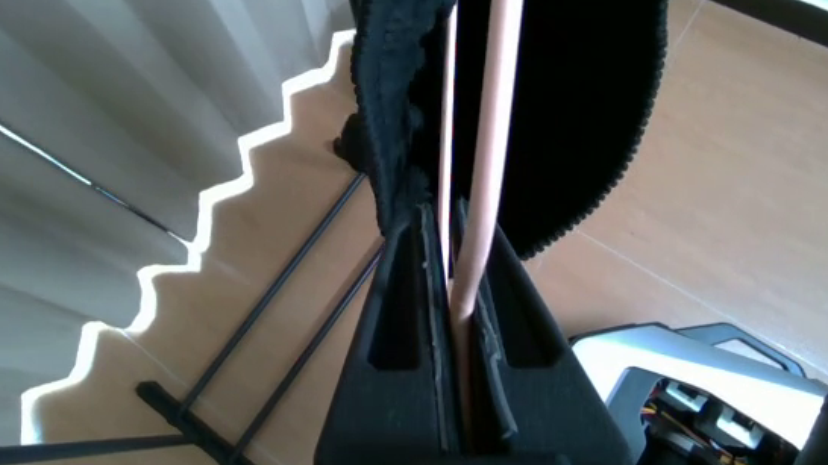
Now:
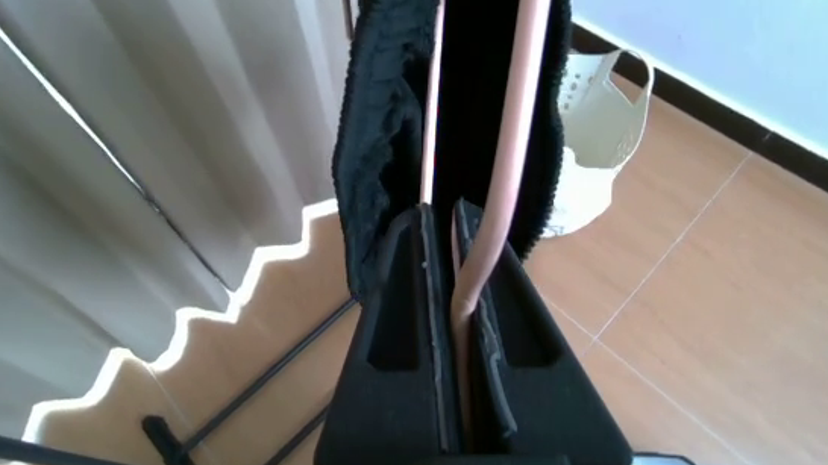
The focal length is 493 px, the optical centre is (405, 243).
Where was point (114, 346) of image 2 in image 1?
[86, 321]
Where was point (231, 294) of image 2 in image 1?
[188, 245]
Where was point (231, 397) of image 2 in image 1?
[217, 348]
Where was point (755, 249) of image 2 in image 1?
[715, 103]
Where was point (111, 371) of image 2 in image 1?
[90, 346]
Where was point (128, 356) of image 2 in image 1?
[102, 328]
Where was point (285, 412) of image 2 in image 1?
[274, 351]
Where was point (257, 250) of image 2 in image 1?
[201, 194]
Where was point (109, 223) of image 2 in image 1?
[35, 202]
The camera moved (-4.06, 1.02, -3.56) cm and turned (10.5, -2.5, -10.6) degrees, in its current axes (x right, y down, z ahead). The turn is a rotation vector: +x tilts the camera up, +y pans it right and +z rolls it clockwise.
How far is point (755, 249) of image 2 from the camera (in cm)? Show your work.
In image 1: (715, 103)
Lens distortion: small
With the camera's turn undone = (715, 103) rotated by (-10.5, 2.5, 10.6) degrees = (750, 255)
Shift in y = 255 − 249 = 6 px, too small to triangulate
Depth ≈ 126.6 cm
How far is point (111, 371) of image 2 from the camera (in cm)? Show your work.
In image 1: (90, 346)
Lens distortion: small
With the camera's turn undone = (90, 346) rotated by (-10.5, 2.5, 10.6) degrees = (84, 380)
Shift in x = 84 − 111 = -27 px
Pixels from centre = 84 − 405 = -321 px
Depth = (focal length × move right − pixels from centre × move ahead) / shift = (493 × (-4.06) − (-321) × (-3.56)) / (-27) = (-2001.58 − 1142.76) / (-27) = -3144.34 / (-27) = 116.5 cm
